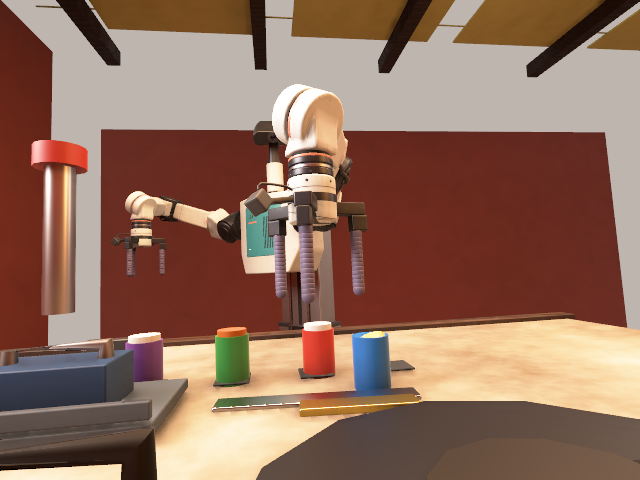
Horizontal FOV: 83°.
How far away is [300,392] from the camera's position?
42.6 centimetres

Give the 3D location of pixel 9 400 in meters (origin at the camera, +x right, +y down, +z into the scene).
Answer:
(-0.278, 0.144, 0.326)

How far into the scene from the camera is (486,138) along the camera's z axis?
545.4 centimetres

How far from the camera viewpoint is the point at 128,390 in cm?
38.8

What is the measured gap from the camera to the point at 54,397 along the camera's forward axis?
0.33 meters

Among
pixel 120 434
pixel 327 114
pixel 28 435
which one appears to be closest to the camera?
pixel 120 434

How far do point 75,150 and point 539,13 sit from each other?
382.9 centimetres

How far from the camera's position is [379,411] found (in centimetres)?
33.9

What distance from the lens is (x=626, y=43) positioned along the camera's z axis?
11.564 feet

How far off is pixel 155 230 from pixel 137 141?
1203mm

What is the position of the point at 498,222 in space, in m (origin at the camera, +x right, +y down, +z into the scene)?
(2.623, -0.257, 5.358)

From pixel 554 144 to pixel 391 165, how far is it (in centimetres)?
263.2

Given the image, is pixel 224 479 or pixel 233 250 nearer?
pixel 224 479

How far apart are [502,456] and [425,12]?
3.46 metres

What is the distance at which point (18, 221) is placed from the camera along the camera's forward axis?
261.4 centimetres

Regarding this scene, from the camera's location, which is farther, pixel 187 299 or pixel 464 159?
pixel 464 159

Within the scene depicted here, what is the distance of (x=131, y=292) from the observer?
15.137 ft

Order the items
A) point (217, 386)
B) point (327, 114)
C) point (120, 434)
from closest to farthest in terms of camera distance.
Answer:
1. point (120, 434)
2. point (217, 386)
3. point (327, 114)

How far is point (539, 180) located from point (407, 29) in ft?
12.27

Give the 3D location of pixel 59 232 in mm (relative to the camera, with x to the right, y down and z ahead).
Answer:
(-261, -8, 365)

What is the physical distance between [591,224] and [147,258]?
6.43m

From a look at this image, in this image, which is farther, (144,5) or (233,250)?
(233,250)

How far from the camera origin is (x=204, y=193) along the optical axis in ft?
15.88
